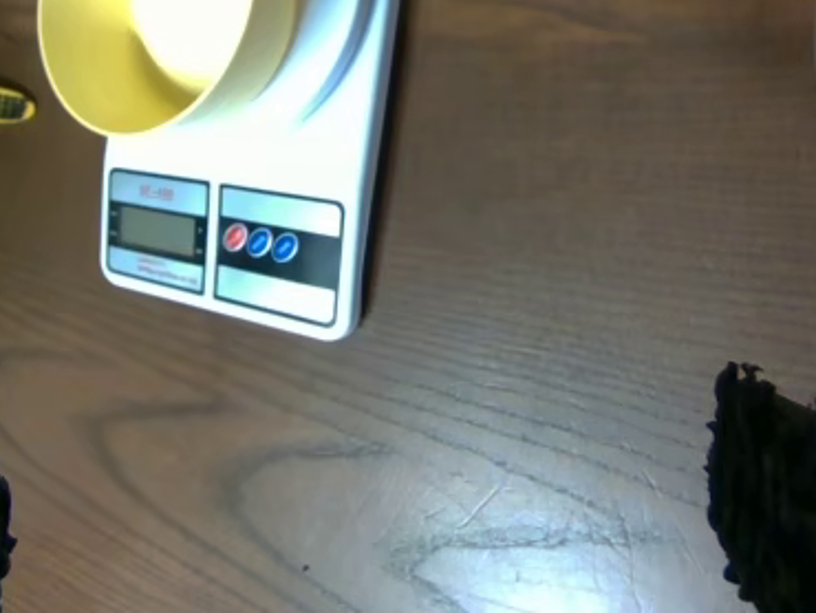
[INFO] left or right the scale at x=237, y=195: left
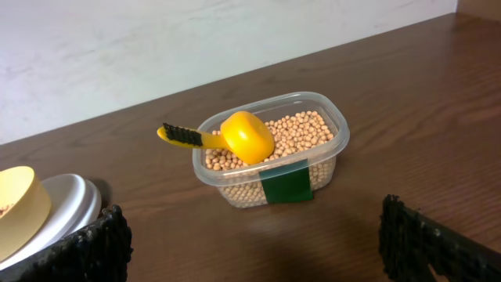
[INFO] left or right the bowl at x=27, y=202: left
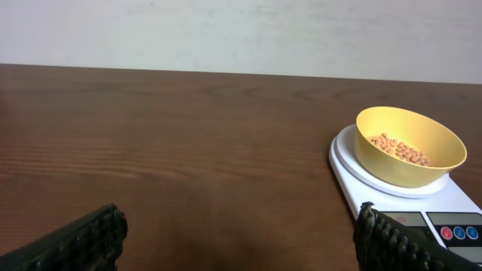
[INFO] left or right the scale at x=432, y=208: right
